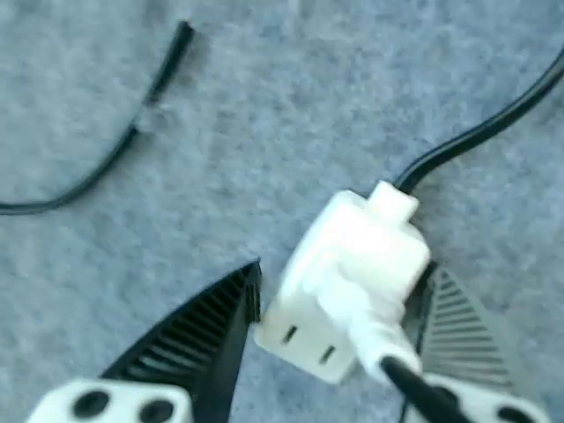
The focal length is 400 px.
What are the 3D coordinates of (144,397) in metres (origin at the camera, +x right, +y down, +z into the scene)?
(-0.025, 0.034, 0.074)

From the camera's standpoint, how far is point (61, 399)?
73 millimetres

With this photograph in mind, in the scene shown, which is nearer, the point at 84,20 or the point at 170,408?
the point at 170,408

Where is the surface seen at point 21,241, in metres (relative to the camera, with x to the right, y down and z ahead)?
(-0.110, 0.012, 0.170)

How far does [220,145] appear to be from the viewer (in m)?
0.129

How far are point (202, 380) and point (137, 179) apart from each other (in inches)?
3.33

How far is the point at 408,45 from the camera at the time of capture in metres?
0.104

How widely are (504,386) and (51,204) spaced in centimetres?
16.0

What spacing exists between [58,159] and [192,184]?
0.177 ft

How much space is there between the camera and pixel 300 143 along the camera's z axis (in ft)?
0.397

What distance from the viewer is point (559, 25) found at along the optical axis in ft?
0.309

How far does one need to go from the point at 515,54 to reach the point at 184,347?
0.349 feet

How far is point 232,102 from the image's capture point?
0.123m

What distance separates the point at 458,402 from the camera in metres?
0.073

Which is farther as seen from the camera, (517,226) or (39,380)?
(39,380)

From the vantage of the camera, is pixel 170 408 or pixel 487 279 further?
pixel 487 279

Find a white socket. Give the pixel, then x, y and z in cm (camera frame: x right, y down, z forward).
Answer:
(353, 256), at (2.1, 1.2, 11.2)

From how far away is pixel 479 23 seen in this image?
0.098 meters
